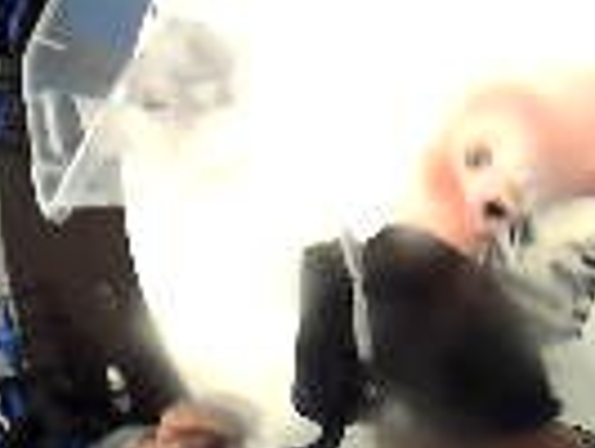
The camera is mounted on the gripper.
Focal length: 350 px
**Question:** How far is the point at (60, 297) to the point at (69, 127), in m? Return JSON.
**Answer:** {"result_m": 2.8}

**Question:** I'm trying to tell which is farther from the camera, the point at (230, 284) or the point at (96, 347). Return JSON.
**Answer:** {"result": "point at (96, 347)"}

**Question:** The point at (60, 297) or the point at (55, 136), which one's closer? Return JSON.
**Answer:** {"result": "point at (55, 136)"}

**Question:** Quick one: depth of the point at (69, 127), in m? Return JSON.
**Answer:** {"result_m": 0.3}

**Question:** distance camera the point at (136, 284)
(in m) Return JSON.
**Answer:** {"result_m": 1.9}

